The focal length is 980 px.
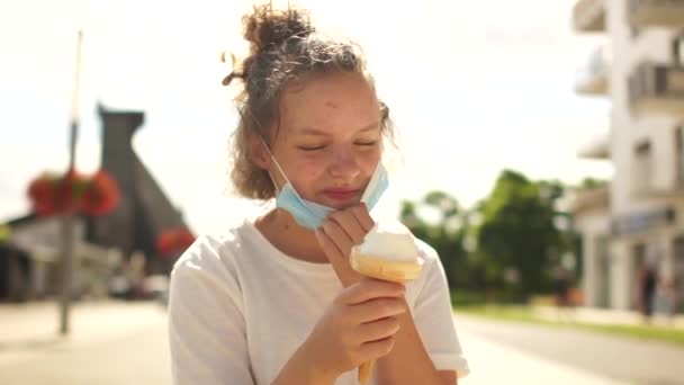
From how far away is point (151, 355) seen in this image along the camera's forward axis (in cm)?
1282

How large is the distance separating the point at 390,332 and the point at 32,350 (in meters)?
12.6

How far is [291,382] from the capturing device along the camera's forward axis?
5.54ft

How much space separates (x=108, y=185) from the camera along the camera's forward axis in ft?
89.9

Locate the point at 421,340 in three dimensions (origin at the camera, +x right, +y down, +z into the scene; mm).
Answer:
(149, 278, 1840)

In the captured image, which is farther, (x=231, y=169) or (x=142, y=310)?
(x=142, y=310)

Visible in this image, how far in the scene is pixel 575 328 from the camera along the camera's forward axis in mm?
21859

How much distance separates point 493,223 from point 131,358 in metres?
59.6

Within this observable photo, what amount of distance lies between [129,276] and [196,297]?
71444 millimetres

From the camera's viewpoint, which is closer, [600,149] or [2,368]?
[2,368]

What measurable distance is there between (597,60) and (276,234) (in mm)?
37116

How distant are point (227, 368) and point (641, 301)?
2608cm

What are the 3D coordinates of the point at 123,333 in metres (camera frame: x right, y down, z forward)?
(-4.14, 2.67, 18.52)

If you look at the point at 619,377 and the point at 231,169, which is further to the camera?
the point at 619,377

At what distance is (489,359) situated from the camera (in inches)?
488

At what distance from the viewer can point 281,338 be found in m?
1.92

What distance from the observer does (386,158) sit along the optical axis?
2254 millimetres

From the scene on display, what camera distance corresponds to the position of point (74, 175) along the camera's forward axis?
78.8ft

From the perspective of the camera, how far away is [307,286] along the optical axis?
77.1 inches

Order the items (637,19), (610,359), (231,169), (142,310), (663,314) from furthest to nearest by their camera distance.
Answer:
(142,310) → (663,314) → (637,19) → (610,359) → (231,169)

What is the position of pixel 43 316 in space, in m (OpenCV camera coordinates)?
(-8.25, 3.43, 27.03)

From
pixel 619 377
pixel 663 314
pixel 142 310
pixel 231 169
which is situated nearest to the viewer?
pixel 231 169

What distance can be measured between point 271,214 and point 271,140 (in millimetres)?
174
